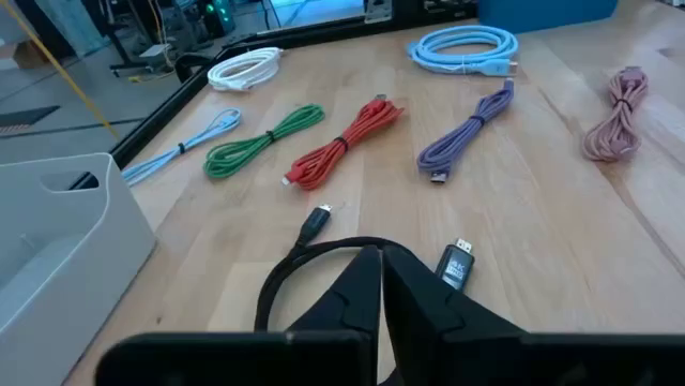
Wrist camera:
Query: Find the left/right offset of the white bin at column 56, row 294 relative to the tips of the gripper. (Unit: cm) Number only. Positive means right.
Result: -18.6
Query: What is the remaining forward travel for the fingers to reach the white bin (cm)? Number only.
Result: 7.9
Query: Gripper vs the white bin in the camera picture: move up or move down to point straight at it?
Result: down
